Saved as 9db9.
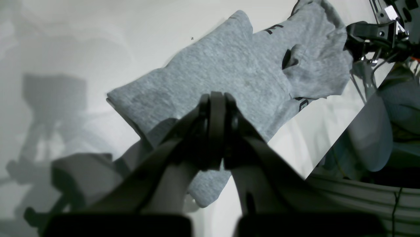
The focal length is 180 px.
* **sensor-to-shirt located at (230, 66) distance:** 26.6 centimeters.
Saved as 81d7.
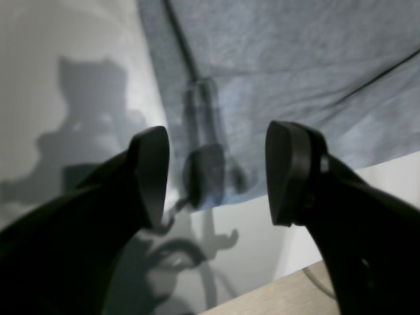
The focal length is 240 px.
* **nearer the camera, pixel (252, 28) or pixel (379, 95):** Pixel (252, 28).
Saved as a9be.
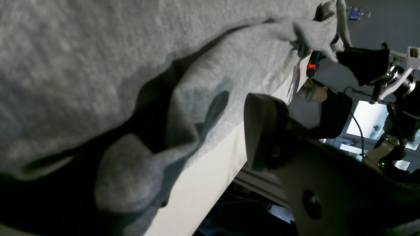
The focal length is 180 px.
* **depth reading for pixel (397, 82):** 40.4 centimeters.
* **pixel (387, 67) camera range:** 39.9 centimeters.
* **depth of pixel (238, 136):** 25.6 centimeters.
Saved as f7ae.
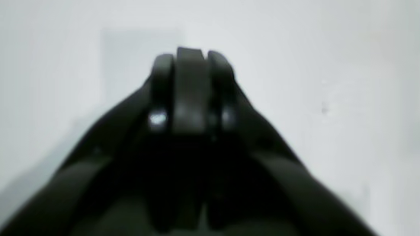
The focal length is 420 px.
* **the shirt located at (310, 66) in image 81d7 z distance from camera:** 22.9 centimeters.
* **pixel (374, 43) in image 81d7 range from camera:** 24.3 centimeters.
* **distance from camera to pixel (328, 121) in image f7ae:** 17.6 centimeters.
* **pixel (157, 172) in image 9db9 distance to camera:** 6.4 centimeters.
